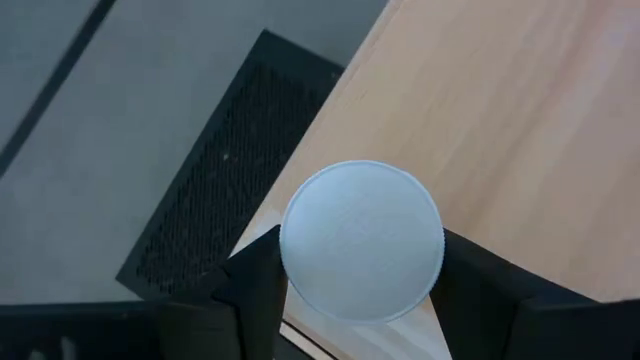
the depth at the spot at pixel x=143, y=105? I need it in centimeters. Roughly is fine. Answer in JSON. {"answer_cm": 131}
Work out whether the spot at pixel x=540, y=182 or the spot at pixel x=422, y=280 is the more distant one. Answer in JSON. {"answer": "spot at pixel x=540, y=182"}
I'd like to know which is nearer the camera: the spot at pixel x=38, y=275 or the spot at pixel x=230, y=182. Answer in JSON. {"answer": "spot at pixel x=230, y=182"}
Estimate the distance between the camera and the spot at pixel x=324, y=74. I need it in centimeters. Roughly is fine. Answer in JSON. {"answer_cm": 63}
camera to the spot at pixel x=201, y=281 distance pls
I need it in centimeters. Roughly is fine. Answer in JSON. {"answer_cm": 7}
